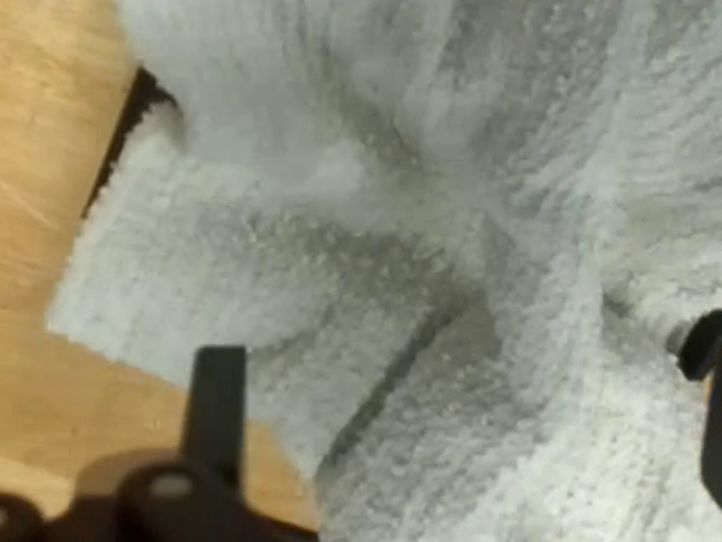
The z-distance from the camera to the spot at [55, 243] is 0.369m.
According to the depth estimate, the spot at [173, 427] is 0.402m from the camera.
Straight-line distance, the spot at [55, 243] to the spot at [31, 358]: 0.046m.
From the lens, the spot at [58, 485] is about 0.413m away.
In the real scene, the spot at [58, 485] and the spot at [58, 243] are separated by 0.099m, point to point.
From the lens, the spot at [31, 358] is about 0.388m away.
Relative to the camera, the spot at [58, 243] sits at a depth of 0.369m.
